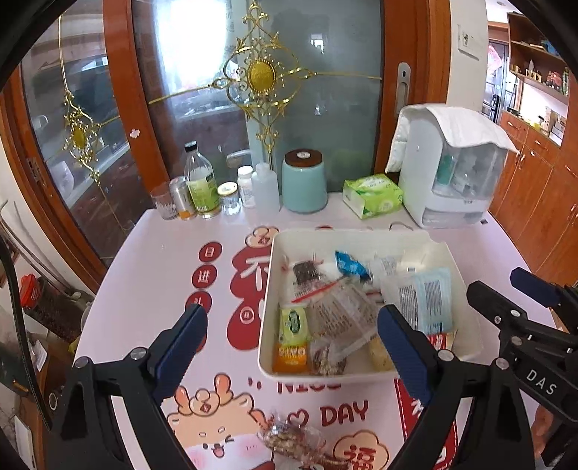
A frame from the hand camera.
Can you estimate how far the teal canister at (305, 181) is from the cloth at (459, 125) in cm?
It comes to 35.5 centimetres.
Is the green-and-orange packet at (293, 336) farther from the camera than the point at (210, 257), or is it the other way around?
My answer is the point at (210, 257).
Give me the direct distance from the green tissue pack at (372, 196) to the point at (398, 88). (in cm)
Roughly 29.3 centimetres.
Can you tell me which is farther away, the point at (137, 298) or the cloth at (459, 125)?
The point at (137, 298), I'd say.
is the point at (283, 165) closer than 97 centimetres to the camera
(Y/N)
Y.
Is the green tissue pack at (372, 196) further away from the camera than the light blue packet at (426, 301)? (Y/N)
Y.
